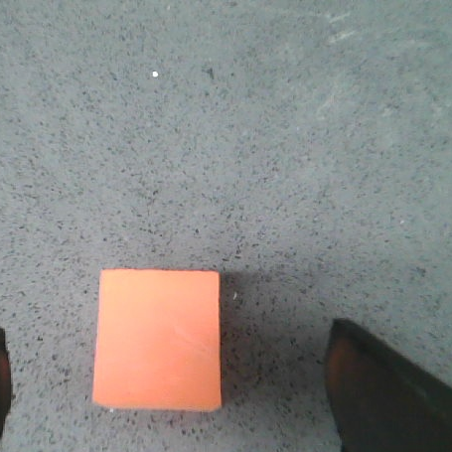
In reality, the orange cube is 5.8 centimetres wide.
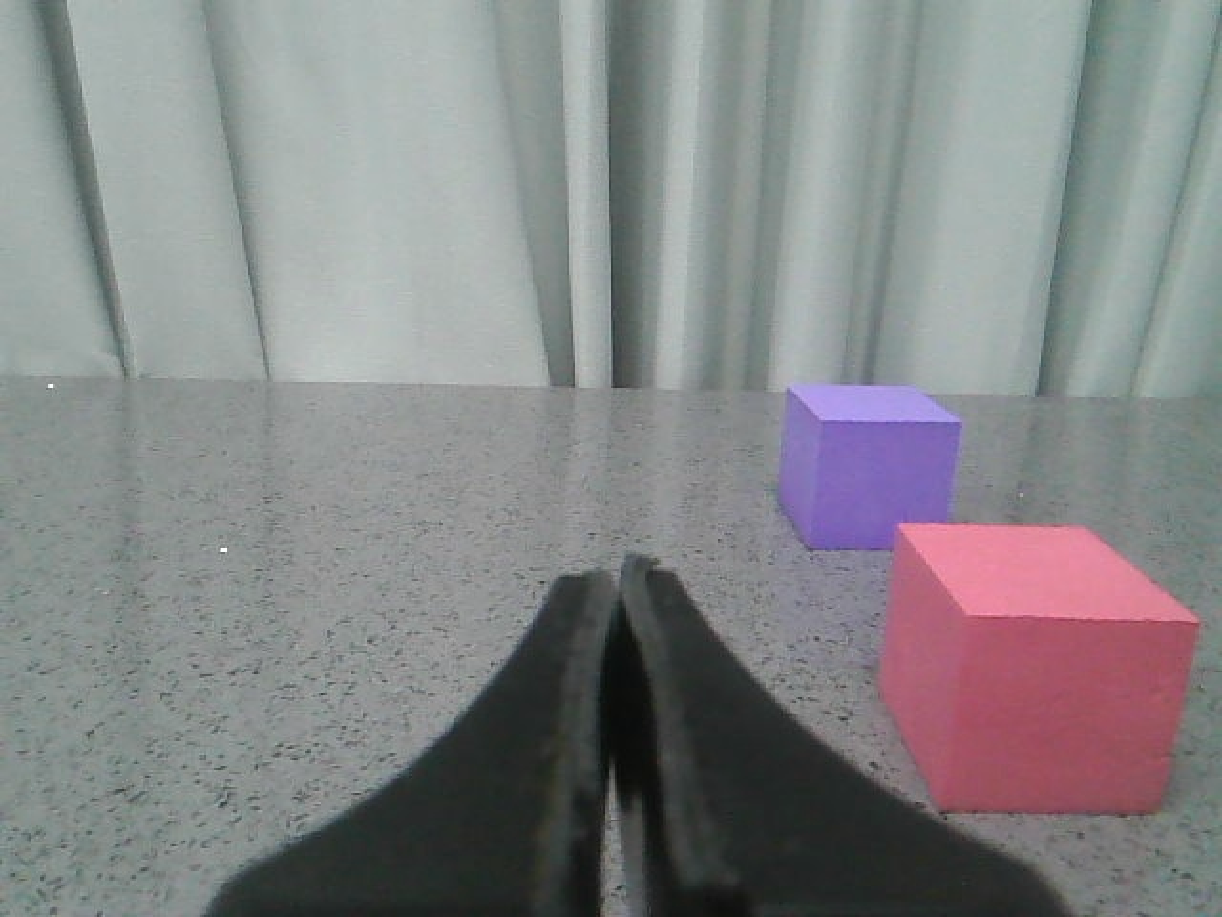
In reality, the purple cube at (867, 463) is 8.2 centimetres wide.
